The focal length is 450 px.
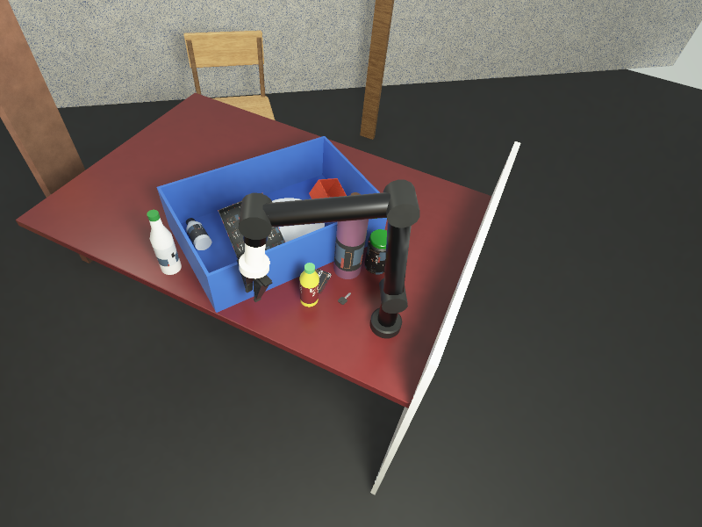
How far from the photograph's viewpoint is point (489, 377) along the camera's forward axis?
2229mm

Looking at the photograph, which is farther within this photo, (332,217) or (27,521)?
(27,521)

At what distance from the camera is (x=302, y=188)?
1.69 metres

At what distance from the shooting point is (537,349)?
2.35 metres

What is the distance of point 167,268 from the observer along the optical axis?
4.488ft

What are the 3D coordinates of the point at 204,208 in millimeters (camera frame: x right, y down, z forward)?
(-497, -186, 1543)

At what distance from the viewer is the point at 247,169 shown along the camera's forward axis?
5.027 feet

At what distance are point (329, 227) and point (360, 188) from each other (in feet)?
0.87

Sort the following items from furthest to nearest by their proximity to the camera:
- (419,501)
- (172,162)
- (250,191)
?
1. (419,501)
2. (172,162)
3. (250,191)

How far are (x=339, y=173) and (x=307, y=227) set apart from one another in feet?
0.77

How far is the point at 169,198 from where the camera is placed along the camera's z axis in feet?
4.71

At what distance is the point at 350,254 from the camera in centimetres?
134.5

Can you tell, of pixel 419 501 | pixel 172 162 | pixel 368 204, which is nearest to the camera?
pixel 368 204

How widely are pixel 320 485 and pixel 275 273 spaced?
1.01 m

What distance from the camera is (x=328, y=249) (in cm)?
142.0

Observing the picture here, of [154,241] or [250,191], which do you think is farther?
[250,191]

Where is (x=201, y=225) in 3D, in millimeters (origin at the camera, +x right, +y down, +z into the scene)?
(-485, -124, 1472)

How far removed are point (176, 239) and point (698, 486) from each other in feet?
7.80

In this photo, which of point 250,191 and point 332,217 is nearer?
point 332,217

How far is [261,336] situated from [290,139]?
3.074 ft

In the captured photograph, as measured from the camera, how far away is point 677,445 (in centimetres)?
208.5

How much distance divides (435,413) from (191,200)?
1411 mm

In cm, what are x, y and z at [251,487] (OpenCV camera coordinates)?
(-40.1, 89.9, 182.7)
